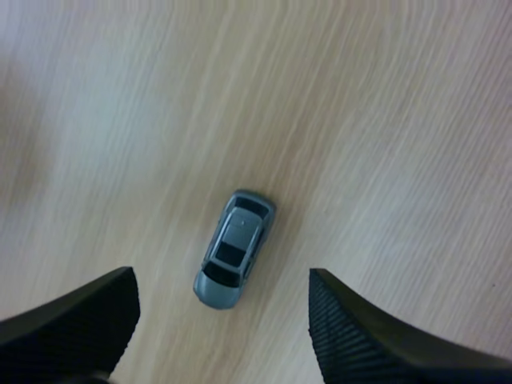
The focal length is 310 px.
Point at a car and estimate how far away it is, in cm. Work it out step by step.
Pixel: (234, 249)
Opposite edges: (208, 304), (258, 194)
Apparent span = sqrt((258 - 208)**2 + (304 - 194)**2) = 121 px
Actual span ~ 6.6 cm
Depth = focal length * actual span / apparent span = 310 * 6.6 / 121 = 16.9 cm
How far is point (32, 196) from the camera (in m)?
0.174
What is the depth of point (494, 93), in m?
0.154
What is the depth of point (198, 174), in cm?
16.8
